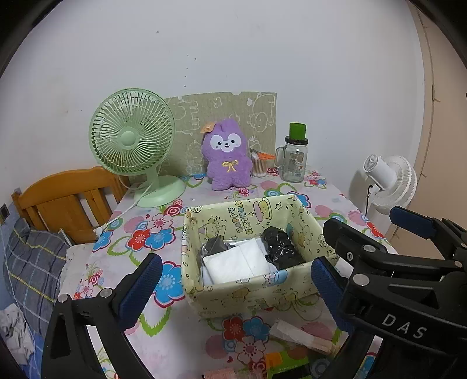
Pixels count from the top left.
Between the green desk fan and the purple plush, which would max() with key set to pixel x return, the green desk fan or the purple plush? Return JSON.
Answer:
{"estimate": "the purple plush"}
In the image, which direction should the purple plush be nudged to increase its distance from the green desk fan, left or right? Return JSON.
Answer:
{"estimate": "right"}
